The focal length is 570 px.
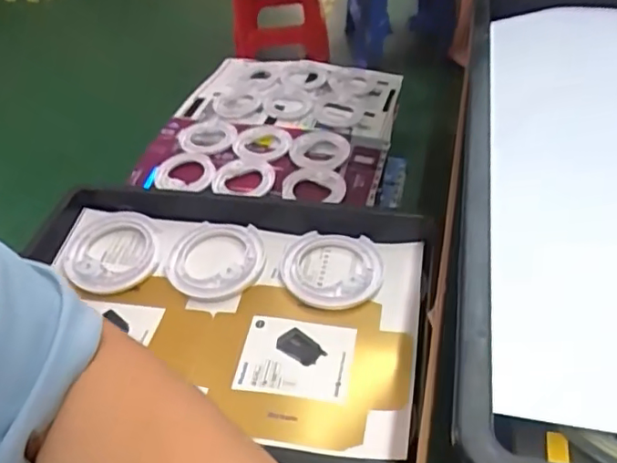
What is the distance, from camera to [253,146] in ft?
4.346

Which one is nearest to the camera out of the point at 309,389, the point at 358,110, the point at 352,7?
the point at 309,389

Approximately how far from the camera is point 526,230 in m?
0.698

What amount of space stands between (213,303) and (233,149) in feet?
2.056

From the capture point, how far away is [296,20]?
211.3 centimetres

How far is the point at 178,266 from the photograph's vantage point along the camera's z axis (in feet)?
2.481

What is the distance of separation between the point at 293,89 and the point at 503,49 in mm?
981

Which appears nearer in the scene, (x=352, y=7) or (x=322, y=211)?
(x=322, y=211)

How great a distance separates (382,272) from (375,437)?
0.229m

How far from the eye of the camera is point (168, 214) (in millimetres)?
839

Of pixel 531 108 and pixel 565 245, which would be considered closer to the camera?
pixel 531 108

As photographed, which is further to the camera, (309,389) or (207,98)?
(207,98)

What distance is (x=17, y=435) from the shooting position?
26.9 cm

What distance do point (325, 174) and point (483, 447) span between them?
3.213 ft

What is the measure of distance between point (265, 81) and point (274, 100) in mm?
101

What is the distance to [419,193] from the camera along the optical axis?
5.462 feet

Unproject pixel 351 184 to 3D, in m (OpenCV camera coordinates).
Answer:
(0.094, -0.103, 1.246)

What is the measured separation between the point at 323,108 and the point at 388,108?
6.86 inches

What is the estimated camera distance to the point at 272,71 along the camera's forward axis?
162.5 cm

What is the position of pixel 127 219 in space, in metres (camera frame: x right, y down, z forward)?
(-0.269, -0.018, 0.841)

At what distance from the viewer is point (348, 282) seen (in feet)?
2.353

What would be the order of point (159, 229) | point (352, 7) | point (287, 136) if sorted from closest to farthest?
point (159, 229) → point (287, 136) → point (352, 7)

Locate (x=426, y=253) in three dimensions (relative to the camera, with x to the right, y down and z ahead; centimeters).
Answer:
(16.0, 3.0, 77.1)
